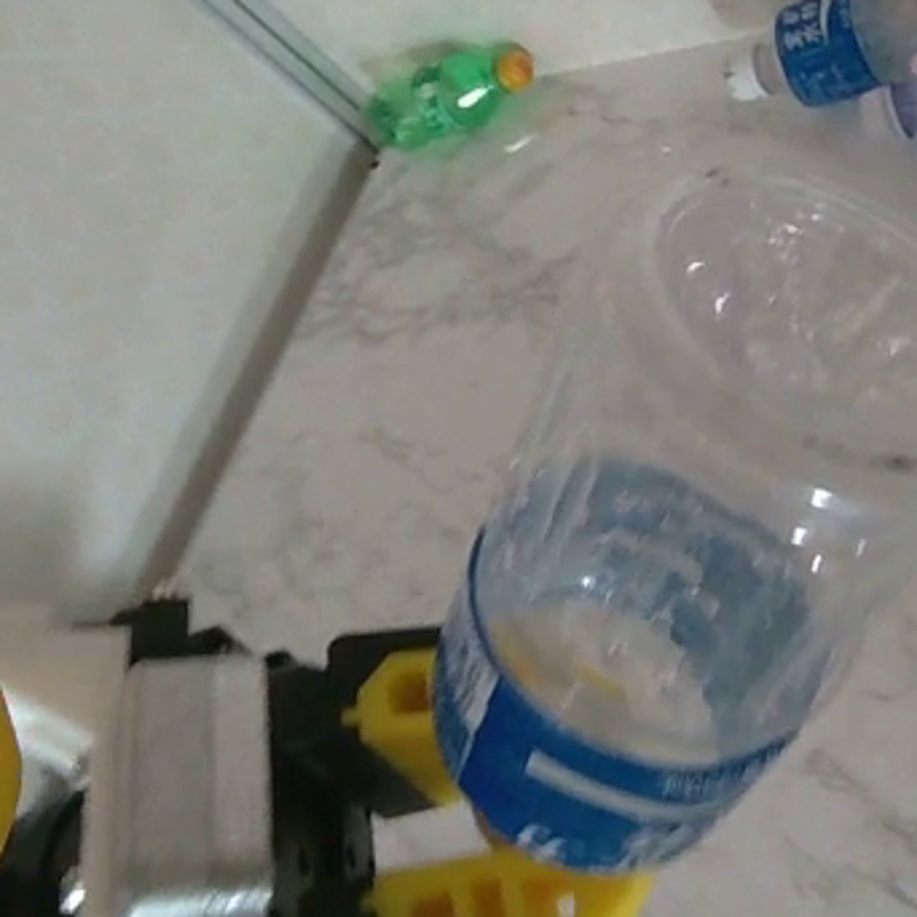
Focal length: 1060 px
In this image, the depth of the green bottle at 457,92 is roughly eight hundred forty-four millimetres.
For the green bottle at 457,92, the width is sixty millimetres.
